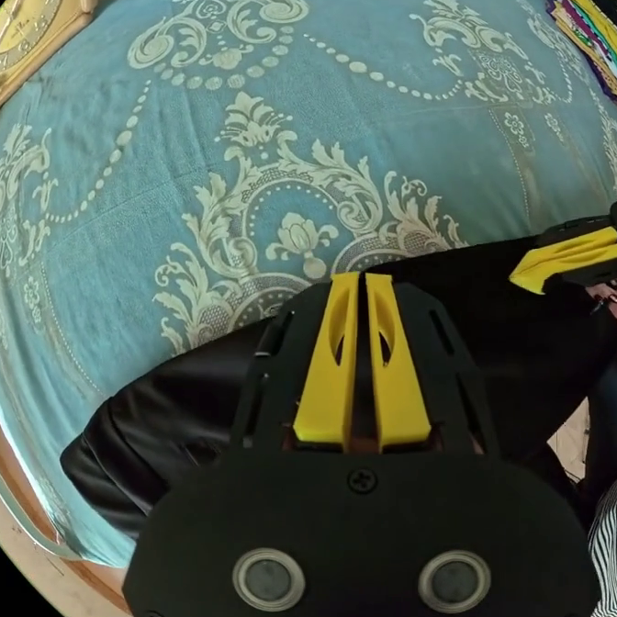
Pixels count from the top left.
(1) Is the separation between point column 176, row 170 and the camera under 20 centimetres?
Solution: No.
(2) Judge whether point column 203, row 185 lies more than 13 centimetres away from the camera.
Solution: Yes.
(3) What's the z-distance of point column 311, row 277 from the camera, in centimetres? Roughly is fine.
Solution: 29
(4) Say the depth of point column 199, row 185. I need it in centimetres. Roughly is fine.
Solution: 28
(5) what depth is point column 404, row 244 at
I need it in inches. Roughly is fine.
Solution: 12
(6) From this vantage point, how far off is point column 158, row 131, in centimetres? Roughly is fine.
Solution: 27
